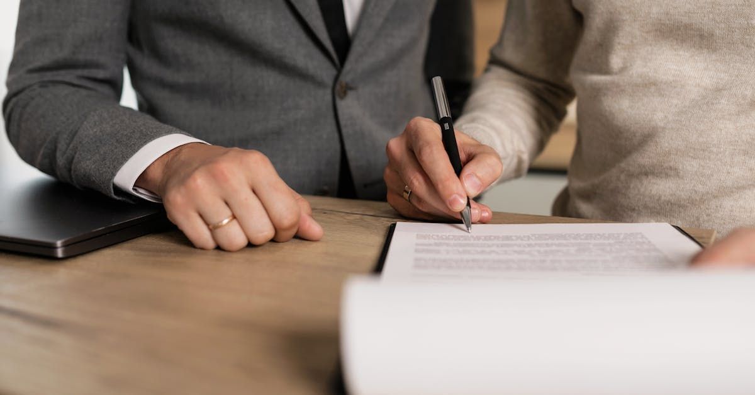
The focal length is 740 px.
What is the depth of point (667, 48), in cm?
69.6
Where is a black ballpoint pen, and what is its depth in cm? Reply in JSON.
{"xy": [450, 140], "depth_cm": 63.0}
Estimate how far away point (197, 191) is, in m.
0.555
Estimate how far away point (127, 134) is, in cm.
64.0
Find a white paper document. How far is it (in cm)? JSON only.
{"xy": [531, 249], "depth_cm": 52.2}
